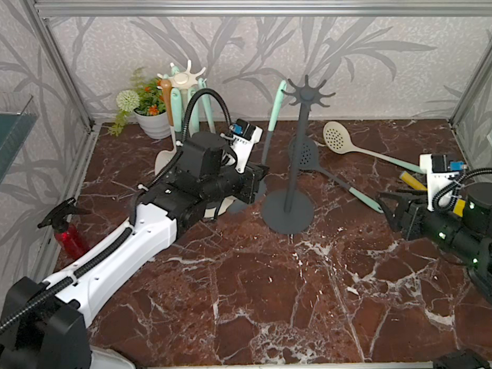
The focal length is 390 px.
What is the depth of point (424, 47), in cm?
107.6
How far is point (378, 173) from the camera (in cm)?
110.4
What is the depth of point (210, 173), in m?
0.633
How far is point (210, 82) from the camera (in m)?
1.168
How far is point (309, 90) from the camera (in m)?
0.730
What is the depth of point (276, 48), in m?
1.077
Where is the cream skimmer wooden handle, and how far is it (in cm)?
(167, 84), 72.6 cm
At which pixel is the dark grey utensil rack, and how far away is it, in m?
(285, 212), 1.014 m
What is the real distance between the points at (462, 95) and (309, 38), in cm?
52.6
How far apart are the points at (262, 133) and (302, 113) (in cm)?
9.3
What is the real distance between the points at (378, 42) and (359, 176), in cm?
37.2
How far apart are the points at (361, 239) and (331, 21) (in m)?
0.566
